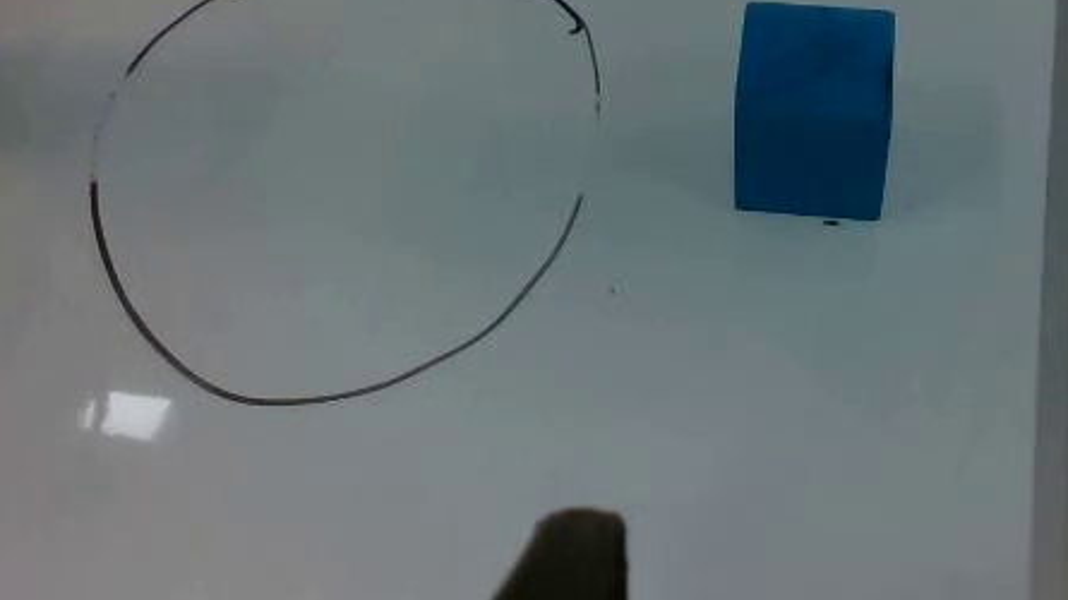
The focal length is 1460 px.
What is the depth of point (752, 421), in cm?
43.1
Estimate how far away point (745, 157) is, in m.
0.463
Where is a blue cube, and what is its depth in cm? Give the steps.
Pixel: (814, 106)
Opposite edges: (807, 215), (819, 5)
Span in pixels = √((819 − 807)² + (215 − 5)²) = 210 px
Actual span ≈ 6.8 cm
Distance = focal length × actual span ÷ span in pixels = 1460 × 6.8 ÷ 210 = 47.3 cm
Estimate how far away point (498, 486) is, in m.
0.421
